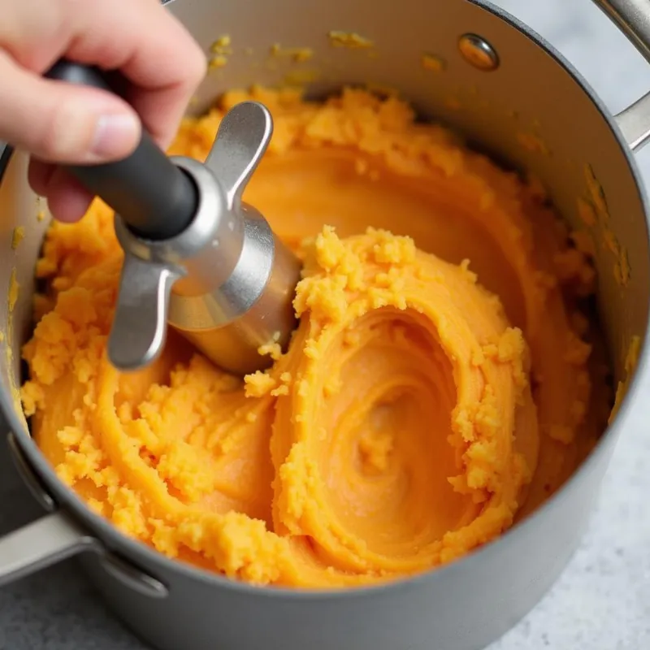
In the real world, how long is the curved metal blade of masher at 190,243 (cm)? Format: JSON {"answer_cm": 9.8}
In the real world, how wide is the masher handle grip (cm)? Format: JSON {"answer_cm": 2.4}
